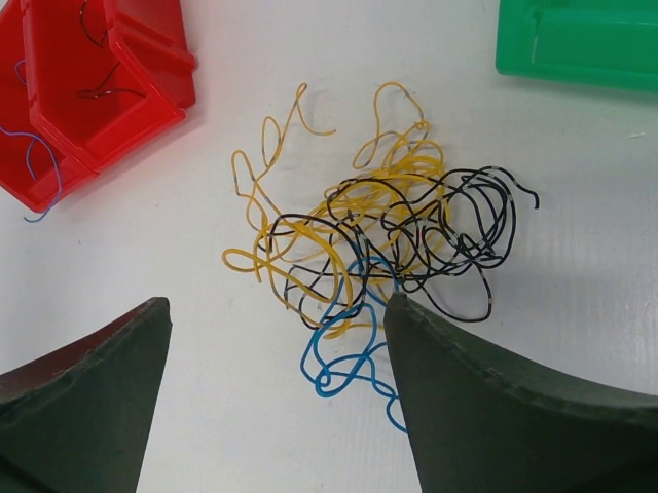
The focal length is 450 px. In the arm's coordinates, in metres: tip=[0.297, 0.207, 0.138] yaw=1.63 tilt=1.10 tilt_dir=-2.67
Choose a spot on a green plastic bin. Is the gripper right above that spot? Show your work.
Green plastic bin: pixel (635, 45)
Where the gripper would land: (417, 295)
Error right in the image: about 0.100 m
Error up in the image: about 0.092 m
Image right, in the arm's axes = (cos(yaw), sin(yaw)) = (cos(1.63), sin(1.63)) = (-0.059, 0.998)
Image up, in the arm's axes = (-sin(yaw), cos(yaw)) = (-0.998, -0.059)
Move = error right * image right + error up * image up = 0.100 * (-0.059, 0.998) + 0.092 * (-0.998, -0.059) = (-0.098, 0.094) m
New position = tip + move = (0.297, 0.207) + (-0.098, 0.094) = (0.199, 0.301) m
Length of the move = sqrt((-0.098)^2 + 0.094^2) = 0.136 m
Lined up (within 0.02 m)? 0.136 >= 0.02, so no
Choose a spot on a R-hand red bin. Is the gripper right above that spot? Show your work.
R-hand red bin: pixel (94, 120)
Where the gripper would land: (417, 295)
Error right in the image: about -0.279 m
Error up in the image: about 0.152 m
Image right, in the arm's axes = (cos(yaw), sin(yaw)) = (cos(1.63), sin(1.63)) = (-0.059, 0.998)
Image up, in the arm's axes = (-sin(yaw), cos(yaw)) = (-0.998, -0.059)
Move = error right * image right + error up * image up = -0.279 * (-0.059, 0.998) + 0.152 * (-0.998, -0.059) = (-0.135, -0.287) m
New position = tip + move = (0.297, 0.207) + (-0.135, -0.287) = (0.162, -0.080) m
Length of the move = sqrt((-0.135)^2 + (-0.287)^2) = 0.317 m
Lined up (within 0.02 m)? 0.317 >= 0.02, so no
